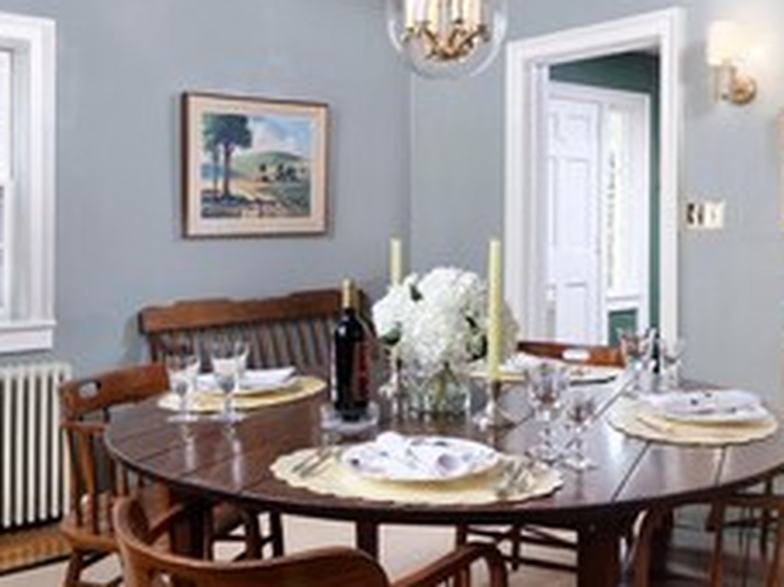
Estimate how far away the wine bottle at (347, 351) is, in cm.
232.4
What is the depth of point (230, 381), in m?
2.398
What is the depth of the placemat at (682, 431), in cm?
216.2
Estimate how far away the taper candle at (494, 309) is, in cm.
219.4
